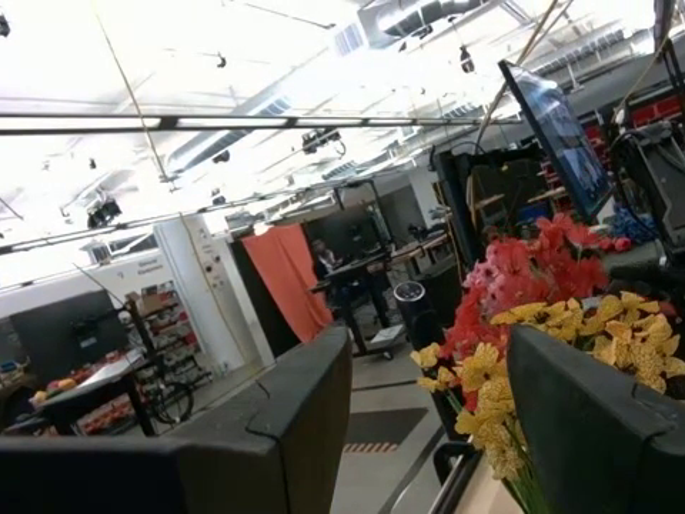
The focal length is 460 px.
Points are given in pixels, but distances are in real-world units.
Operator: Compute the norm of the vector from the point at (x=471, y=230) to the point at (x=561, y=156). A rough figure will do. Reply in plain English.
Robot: They're about 1 foot apart.
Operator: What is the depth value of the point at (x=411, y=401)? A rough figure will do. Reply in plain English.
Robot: Maybe 11 feet.
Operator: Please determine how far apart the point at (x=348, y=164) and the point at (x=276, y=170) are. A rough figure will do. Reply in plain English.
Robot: Approximately 3 feet.
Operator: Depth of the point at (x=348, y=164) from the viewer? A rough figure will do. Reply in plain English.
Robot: 18 feet or so.
